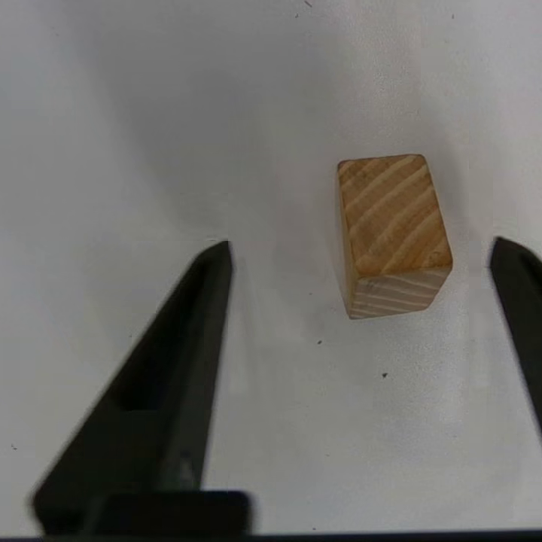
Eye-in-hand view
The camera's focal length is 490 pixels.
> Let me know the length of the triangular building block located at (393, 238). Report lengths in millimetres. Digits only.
47
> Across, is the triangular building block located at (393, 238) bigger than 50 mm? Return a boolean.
false
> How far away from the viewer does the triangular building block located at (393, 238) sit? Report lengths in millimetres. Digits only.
127
